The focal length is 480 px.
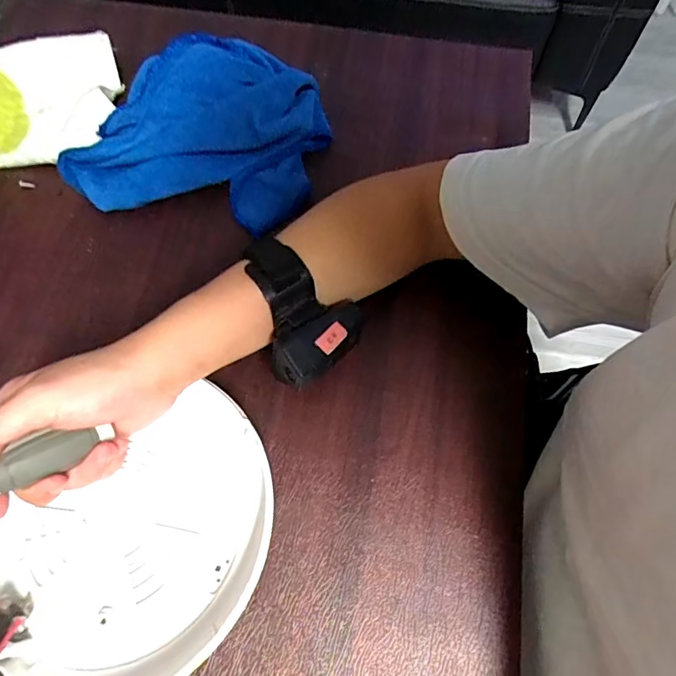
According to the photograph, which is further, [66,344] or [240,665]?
[66,344]

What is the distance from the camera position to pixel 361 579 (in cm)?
31.5

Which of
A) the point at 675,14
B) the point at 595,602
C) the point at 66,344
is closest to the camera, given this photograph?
the point at 595,602

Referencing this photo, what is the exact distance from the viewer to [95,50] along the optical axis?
49.1 cm

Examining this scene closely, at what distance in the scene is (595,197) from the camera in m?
0.249

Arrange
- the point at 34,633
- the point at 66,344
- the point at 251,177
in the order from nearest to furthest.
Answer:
the point at 34,633 < the point at 66,344 < the point at 251,177

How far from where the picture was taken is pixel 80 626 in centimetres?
28.6

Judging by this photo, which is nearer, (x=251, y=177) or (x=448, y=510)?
(x=448, y=510)

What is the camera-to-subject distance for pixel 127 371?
268 millimetres

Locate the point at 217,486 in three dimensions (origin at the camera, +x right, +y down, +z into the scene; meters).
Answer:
(-0.081, 0.100, 0.325)

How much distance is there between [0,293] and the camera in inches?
15.56

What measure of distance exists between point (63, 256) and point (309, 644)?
0.358 metres

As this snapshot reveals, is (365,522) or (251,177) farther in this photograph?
(251,177)

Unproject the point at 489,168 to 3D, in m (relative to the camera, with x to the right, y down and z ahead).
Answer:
(0.097, -0.108, 0.310)

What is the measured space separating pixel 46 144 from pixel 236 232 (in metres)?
0.201

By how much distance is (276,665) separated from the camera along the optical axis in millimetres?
295

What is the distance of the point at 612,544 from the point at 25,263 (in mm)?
467

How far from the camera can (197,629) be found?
0.958ft

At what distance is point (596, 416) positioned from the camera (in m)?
0.269

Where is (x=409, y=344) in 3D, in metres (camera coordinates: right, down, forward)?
(0.056, 0.005, 0.377)

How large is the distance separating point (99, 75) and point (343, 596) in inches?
20.41

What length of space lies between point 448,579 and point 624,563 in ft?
0.379

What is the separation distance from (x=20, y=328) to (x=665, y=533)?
0.440m
